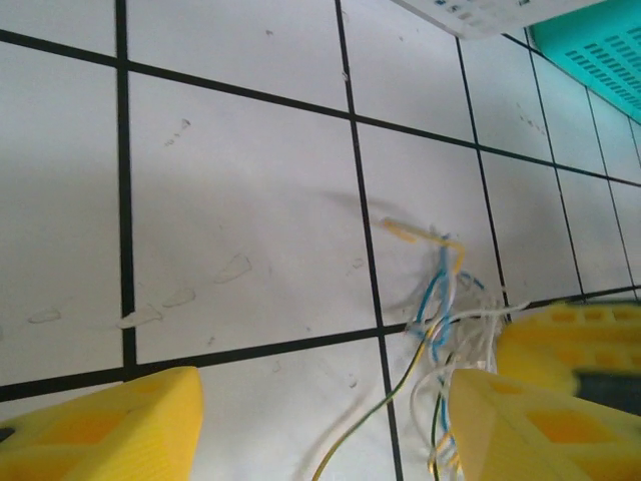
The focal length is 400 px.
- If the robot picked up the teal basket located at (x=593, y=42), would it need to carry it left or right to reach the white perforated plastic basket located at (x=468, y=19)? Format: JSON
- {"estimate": "left"}
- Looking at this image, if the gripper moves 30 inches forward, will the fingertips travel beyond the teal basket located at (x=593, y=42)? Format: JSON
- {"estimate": true}
